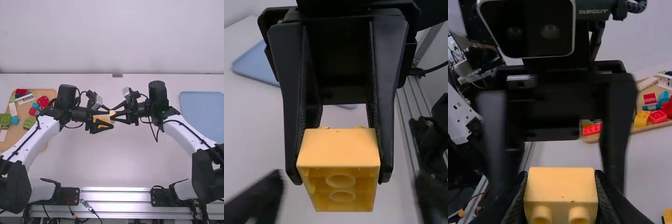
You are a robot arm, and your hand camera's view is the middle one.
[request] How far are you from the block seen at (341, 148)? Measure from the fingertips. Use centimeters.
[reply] 3.2 cm.
